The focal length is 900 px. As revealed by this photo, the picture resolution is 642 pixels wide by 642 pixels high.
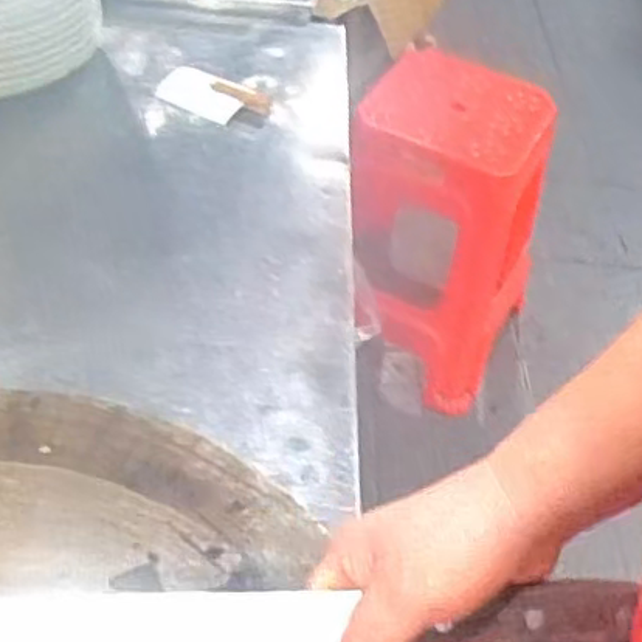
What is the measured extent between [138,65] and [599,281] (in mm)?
1519

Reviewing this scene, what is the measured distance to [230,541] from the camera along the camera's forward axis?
455 mm

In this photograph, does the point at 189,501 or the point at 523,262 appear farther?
the point at 523,262

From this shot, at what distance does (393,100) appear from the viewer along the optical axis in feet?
5.043

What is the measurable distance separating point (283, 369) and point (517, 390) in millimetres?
1344

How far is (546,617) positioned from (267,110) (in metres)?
0.628

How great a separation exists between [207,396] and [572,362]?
1692 millimetres

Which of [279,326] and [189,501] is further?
[279,326]

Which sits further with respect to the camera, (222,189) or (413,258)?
(413,258)

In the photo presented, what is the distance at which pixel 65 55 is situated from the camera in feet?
3.039

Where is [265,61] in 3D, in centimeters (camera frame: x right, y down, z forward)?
(-5.9, -27.6, 98.3)

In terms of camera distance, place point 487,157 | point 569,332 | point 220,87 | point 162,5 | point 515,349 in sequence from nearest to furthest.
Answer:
point 220,87, point 162,5, point 487,157, point 515,349, point 569,332

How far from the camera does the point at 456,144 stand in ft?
4.804

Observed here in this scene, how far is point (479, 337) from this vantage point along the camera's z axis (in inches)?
71.26

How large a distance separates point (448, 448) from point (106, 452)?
1386 mm

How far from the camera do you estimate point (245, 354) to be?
0.660m

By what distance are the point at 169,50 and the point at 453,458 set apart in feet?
3.601

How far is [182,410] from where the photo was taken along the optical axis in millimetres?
619

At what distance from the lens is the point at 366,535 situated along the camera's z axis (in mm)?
388

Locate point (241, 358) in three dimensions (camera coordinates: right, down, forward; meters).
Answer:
(-0.058, 0.028, 0.657)

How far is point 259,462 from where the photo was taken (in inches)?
23.34

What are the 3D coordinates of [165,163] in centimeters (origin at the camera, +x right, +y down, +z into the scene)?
(-14.1, -14.2, 82.9)

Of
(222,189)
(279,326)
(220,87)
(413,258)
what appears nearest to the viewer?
(279,326)
